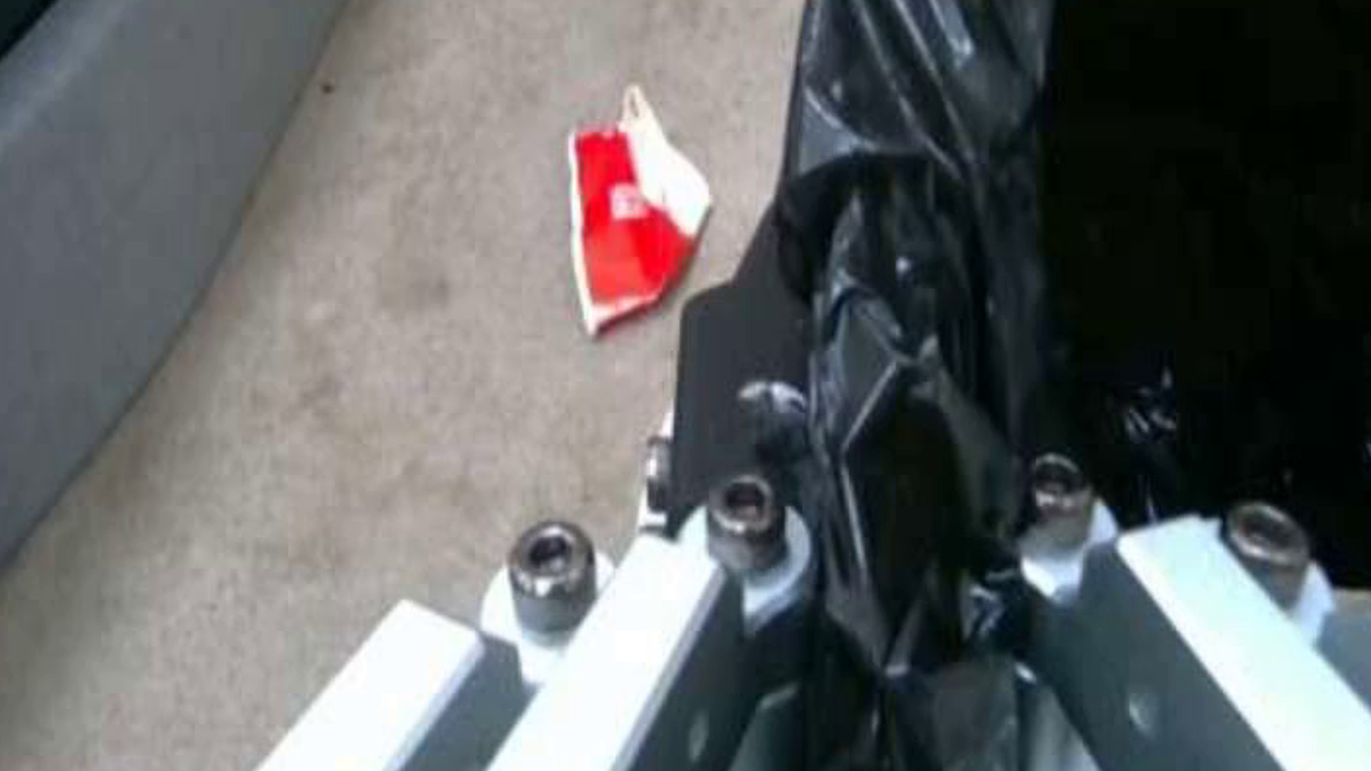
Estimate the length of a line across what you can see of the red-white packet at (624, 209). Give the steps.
Real size ≈ 9.8 cm
Edges: (571, 212), (709, 205)
Size in the image = √((709 − 571)² + (212 − 205)²) = 138 px
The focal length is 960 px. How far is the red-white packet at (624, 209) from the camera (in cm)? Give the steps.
Distance from the camera = focal length × real size ÷ size in the image = 960 × 9.8 ÷ 138 = 68.2 cm
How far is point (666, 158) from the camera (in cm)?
69.0
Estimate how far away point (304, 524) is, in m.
0.58
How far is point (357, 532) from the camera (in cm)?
56.8
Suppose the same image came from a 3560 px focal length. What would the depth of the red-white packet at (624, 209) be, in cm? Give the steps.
Distance from the camera = focal length × real size ÷ size in the image = 3560 × 9.8 ÷ 138 = 252.8 cm
